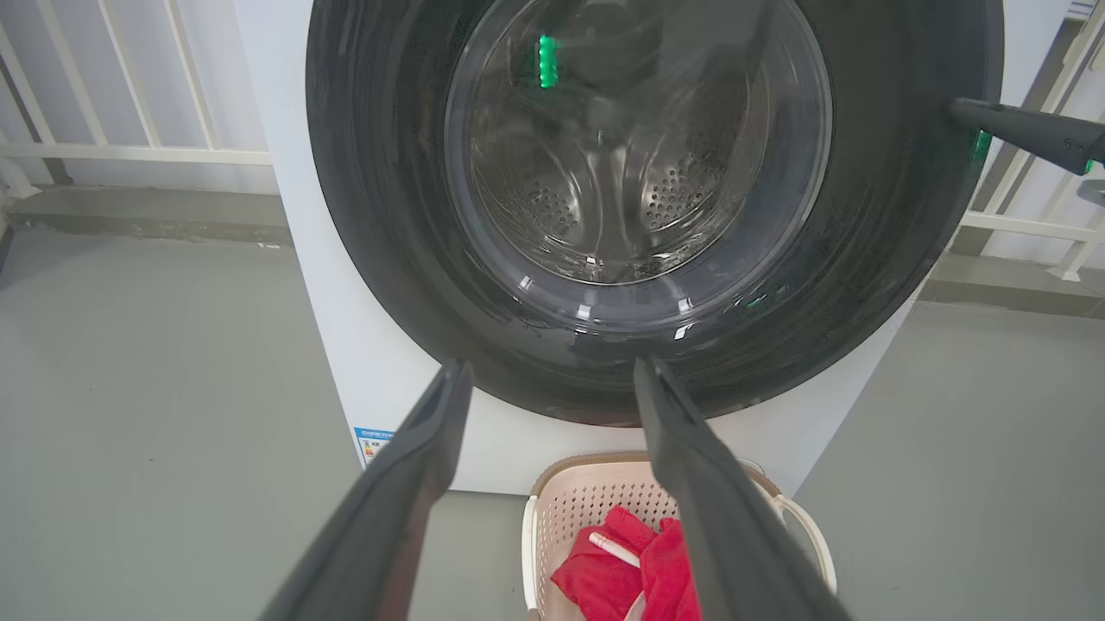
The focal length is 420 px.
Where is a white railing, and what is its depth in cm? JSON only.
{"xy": [133, 153], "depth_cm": 100.9}
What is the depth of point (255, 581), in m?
0.473
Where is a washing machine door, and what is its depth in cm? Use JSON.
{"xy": [870, 259], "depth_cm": 32.1}
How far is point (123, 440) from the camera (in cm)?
62.2
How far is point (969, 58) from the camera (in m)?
0.240
